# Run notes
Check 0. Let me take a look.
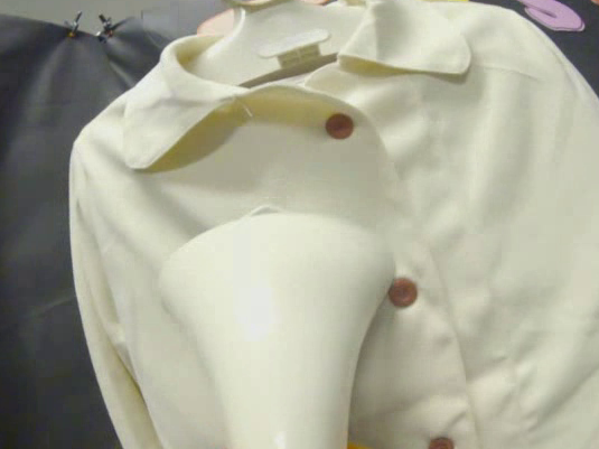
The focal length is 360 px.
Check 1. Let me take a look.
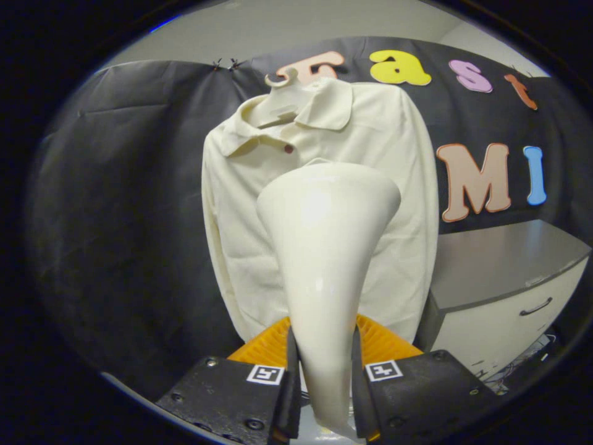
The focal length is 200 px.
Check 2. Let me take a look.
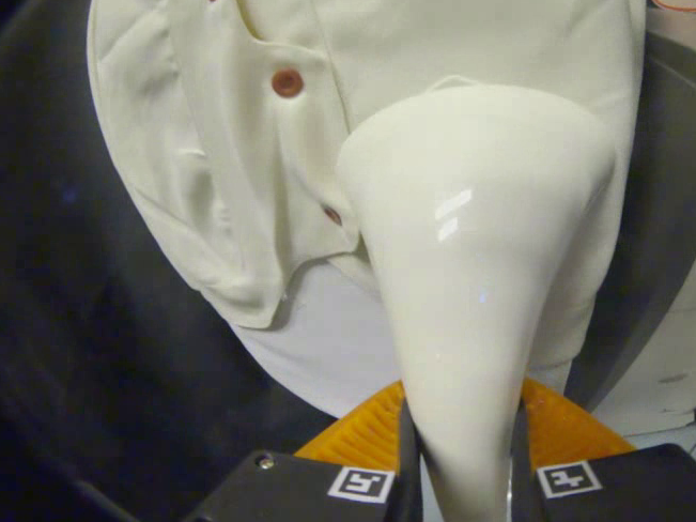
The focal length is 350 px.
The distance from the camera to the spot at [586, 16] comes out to 0.069 m.
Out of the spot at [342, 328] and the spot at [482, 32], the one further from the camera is the spot at [342, 328].
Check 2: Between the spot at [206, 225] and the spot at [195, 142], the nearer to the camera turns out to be the spot at [195, 142].
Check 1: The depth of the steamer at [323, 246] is 0.104 m.
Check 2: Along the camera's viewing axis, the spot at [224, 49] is 0.122 m out.
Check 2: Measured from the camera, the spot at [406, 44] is 0.105 m away.
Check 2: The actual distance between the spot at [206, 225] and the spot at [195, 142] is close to 0.065 m.
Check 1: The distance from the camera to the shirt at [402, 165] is 0.243 m.
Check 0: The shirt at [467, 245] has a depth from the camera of 0.163 m.
